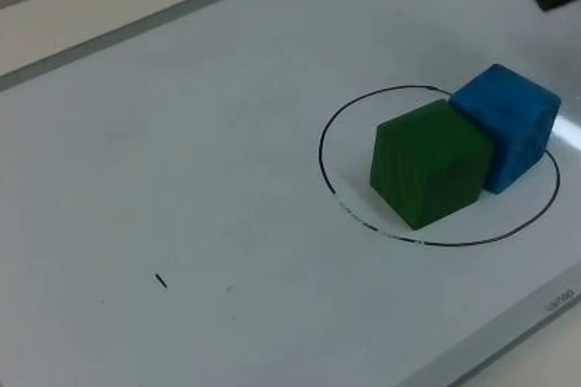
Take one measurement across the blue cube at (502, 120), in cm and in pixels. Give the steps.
Actual size ≈ 6.7 cm
Opposite edges: (470, 81), (537, 161)
Size in pixels = sqrt((537 - 470)^2 + (161 - 81)^2) = 104 px
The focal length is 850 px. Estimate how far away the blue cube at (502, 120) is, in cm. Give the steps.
Distance from the camera = focal length * actual size / size in pixels = 850 * 6.7 / 104 = 54.8 cm
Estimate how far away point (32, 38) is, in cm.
66.6
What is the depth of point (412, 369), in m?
0.455
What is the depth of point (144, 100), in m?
0.608
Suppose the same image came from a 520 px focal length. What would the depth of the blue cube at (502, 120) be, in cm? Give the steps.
Distance from the camera = focal length * actual size / size in pixels = 520 * 6.7 / 104 = 33.5 cm
